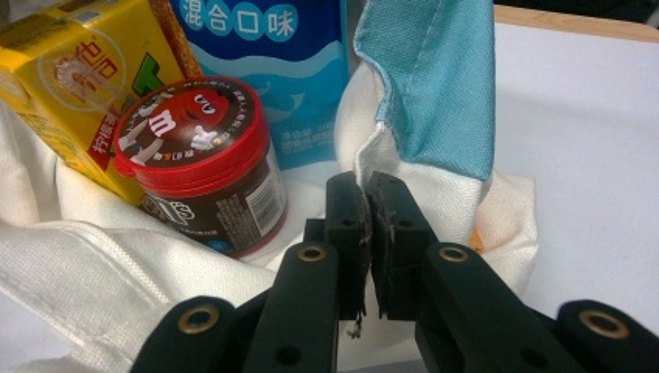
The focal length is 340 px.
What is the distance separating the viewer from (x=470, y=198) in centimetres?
10.7

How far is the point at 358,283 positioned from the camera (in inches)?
3.14

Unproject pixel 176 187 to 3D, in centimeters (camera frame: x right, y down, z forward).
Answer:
(-6.0, 0.0, 13.2)

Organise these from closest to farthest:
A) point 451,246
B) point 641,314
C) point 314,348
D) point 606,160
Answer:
1. point 314,348
2. point 451,246
3. point 641,314
4. point 606,160

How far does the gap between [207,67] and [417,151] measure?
4.45 inches

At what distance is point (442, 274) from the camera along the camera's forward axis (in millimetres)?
65

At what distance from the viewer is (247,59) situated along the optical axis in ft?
0.52

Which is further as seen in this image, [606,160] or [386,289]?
[606,160]

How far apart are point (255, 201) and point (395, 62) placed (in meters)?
0.08

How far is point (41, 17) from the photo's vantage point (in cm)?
13.9

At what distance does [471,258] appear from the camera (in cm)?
7.0

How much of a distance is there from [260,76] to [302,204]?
7.6 centimetres

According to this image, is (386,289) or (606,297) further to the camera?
(606,297)

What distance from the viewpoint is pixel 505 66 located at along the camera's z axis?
11.06 inches

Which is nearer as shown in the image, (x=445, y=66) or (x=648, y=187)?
(x=445, y=66)

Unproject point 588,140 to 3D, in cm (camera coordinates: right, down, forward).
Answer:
(17.3, -3.0, 22.3)

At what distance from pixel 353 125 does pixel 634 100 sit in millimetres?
241

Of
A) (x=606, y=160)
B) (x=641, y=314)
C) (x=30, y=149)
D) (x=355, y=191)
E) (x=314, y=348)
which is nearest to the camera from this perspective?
(x=314, y=348)

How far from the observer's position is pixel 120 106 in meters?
0.15

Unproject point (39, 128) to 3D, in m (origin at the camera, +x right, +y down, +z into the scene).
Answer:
(-0.128, -0.026, 0.149)

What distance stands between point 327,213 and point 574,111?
0.24 meters

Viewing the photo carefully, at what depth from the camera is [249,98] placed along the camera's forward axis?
0.498 ft

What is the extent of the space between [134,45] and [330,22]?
0.290ft
